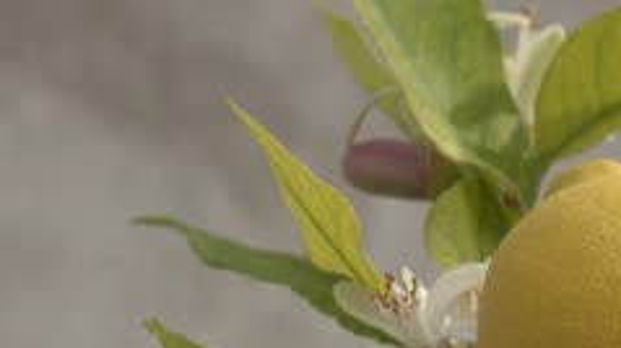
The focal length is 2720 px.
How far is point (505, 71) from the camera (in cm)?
54.5
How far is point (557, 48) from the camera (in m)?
0.545
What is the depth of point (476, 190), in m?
0.530
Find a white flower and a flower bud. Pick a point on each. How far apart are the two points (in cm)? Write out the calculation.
White flower: at (414, 325), depth ≈ 51.5 cm
Flower bud: at (393, 167), depth ≈ 55.6 cm
Difference in the image plane ≈ 3.3 cm
Depth difference = 55.6 - 51.5 = 4.1 cm
Distance = √(difference in the image plane² + depth difference²) = √(3.3² + 4.1²) = 5.3 cm
